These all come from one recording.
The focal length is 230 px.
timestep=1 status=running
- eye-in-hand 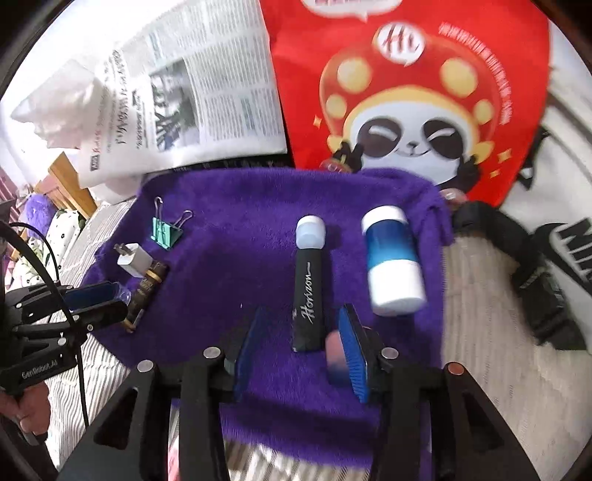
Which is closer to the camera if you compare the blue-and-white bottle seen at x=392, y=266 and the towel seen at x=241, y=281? blue-and-white bottle
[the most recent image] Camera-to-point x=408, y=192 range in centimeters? 17
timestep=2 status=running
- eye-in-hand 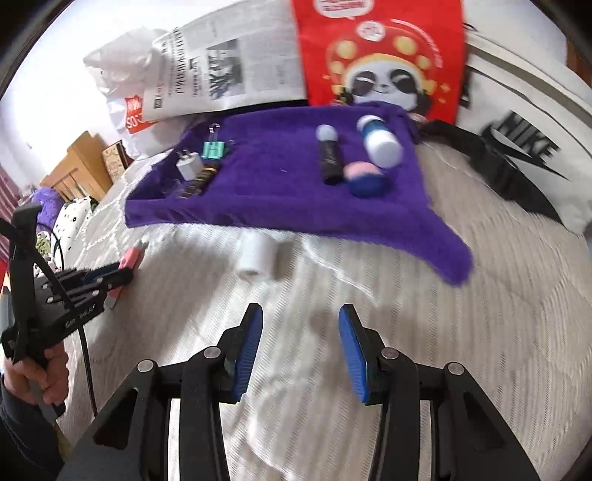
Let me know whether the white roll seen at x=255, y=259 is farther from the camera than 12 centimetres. Yes.
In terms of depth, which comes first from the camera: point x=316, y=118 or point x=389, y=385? point x=389, y=385
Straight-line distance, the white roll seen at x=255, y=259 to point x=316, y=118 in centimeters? 24
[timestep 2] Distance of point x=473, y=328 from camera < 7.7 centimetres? No.
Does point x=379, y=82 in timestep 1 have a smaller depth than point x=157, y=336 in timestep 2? Yes.
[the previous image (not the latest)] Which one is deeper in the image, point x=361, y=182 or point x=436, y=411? point x=361, y=182
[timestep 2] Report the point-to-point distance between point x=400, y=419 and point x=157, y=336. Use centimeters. 19
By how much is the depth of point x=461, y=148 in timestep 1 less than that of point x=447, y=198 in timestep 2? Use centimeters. 6
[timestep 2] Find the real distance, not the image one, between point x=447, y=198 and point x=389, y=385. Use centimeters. 21
